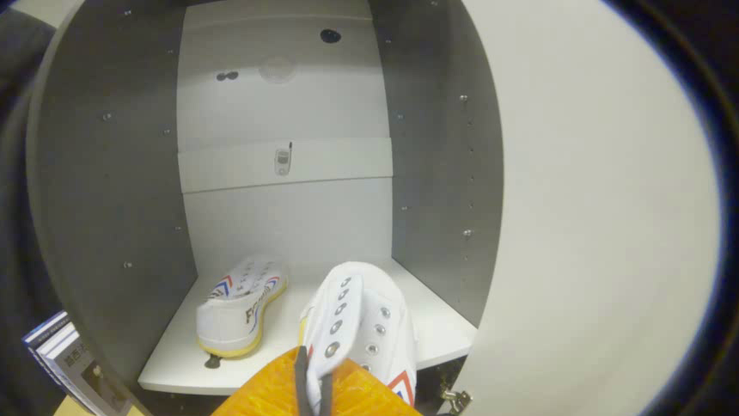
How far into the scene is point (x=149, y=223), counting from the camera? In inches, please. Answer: 10 inches
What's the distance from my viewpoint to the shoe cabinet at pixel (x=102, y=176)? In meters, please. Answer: 0.16 meters
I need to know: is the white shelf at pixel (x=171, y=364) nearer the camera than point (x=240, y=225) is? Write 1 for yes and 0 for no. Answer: 1
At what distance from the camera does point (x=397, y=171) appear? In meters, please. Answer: 0.45 meters
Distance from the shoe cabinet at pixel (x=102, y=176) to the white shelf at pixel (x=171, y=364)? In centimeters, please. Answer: 20 centimeters
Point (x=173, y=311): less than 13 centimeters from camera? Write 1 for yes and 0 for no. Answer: 0
